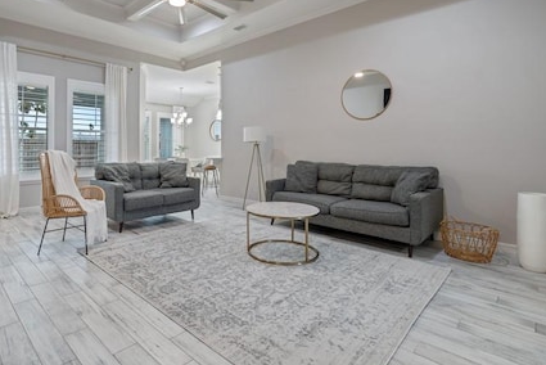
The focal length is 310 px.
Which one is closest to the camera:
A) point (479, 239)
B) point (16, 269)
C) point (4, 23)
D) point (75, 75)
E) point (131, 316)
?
point (131, 316)

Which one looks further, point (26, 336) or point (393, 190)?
point (393, 190)

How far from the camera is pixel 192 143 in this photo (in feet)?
37.1

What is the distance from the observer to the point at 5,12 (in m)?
3.96

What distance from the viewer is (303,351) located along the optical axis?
72.6 inches

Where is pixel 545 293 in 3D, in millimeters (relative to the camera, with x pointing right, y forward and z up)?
(2018, 2833, -819)

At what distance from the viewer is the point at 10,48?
4064mm

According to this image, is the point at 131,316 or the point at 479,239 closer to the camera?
the point at 131,316

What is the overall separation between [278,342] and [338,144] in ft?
11.0

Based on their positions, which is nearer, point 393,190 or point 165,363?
point 165,363

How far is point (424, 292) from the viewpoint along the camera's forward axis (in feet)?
8.81

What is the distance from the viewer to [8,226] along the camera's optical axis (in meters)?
3.78

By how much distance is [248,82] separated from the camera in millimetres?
5721

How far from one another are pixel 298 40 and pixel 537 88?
301cm

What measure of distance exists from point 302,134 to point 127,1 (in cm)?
354

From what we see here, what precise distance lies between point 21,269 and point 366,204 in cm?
357

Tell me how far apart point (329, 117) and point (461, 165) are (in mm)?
1743

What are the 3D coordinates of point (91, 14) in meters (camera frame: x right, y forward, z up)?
(-2.86, 4.30, 2.64)

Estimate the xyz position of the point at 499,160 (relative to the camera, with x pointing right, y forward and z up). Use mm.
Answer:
(2315, 3707, 270)

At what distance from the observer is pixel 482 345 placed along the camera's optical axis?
2.07 m

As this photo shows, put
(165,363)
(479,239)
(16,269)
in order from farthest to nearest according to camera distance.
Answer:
(479,239)
(16,269)
(165,363)

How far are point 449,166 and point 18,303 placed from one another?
14.4 feet

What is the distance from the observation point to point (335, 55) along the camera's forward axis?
4.67 metres
